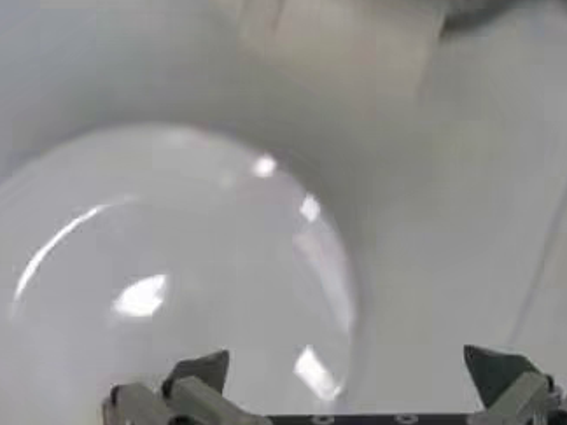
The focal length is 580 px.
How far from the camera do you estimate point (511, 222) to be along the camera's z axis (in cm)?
54.4

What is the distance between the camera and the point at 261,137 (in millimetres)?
471

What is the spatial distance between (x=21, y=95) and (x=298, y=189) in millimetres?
210

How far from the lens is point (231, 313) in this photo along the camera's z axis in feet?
1.554

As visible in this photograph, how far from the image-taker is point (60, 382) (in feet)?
1.454

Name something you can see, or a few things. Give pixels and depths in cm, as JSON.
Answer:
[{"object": "plate", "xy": [137, 308], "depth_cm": 45.3}]

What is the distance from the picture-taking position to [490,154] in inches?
20.88

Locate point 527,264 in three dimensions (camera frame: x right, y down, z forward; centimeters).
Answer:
(24.2, 5.2, 55.3)

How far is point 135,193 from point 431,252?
26.5 centimetres

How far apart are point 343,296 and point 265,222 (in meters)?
0.090

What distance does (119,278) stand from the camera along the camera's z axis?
448mm

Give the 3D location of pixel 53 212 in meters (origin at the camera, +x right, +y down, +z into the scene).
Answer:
(-0.163, 0.000, 0.424)

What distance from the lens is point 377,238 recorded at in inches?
19.96

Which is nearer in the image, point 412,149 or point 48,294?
point 48,294

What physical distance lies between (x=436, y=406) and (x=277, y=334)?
183 millimetres

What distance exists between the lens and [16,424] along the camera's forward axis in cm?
43.4

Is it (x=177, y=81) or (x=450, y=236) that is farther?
(x=450, y=236)

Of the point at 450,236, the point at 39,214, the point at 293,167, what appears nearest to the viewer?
the point at 39,214
